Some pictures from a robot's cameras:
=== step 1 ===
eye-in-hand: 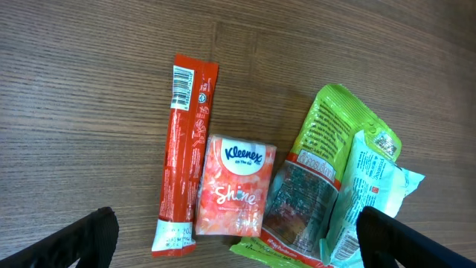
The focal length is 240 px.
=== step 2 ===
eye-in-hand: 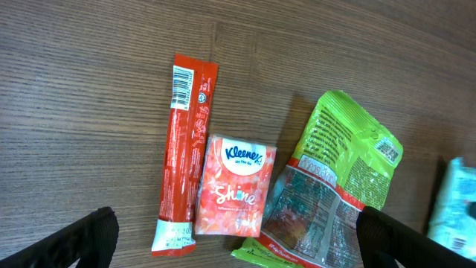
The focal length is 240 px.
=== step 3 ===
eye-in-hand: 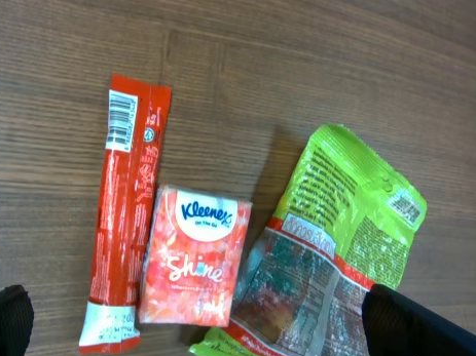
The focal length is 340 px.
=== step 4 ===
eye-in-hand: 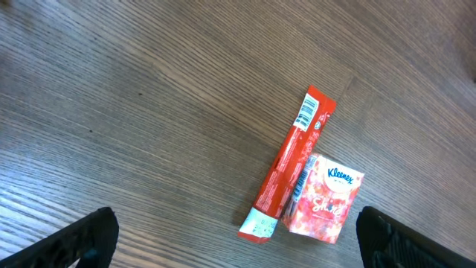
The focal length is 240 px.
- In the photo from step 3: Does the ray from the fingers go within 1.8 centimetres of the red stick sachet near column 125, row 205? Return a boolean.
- false
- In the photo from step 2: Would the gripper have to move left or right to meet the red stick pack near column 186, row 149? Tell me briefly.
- The red stick pack near column 186, row 149? left.
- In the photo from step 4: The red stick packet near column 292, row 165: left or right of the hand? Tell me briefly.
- Right, I think.
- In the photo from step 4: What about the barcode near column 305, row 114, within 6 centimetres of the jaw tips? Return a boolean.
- false
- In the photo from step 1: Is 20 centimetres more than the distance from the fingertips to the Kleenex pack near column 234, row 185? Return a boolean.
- true
